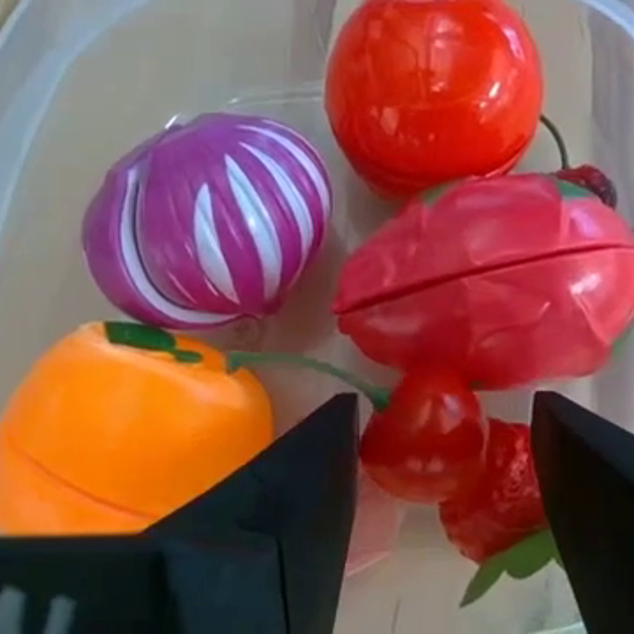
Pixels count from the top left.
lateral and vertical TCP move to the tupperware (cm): left by 10.8, then up by 6.7
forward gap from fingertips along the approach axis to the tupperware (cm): 10.9
